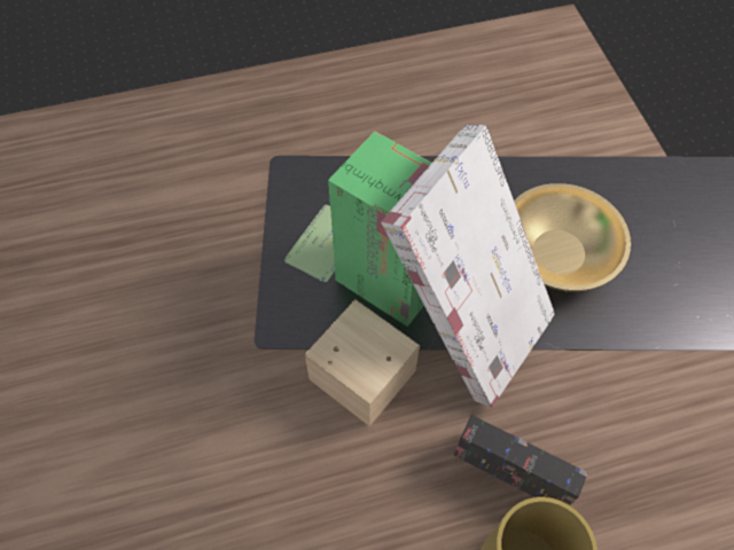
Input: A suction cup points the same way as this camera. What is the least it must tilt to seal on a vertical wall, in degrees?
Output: 60
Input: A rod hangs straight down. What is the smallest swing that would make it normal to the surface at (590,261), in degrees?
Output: 31
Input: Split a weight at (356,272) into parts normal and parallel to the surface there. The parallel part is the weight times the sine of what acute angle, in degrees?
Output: 90
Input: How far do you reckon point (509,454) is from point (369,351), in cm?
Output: 15.1
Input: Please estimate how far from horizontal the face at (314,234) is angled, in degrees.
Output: 0
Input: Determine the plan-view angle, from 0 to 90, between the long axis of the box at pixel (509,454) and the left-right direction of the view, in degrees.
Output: 28
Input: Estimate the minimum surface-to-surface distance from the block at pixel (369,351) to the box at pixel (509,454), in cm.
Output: 7.4
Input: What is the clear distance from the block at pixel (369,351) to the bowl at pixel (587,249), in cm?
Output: 14.3
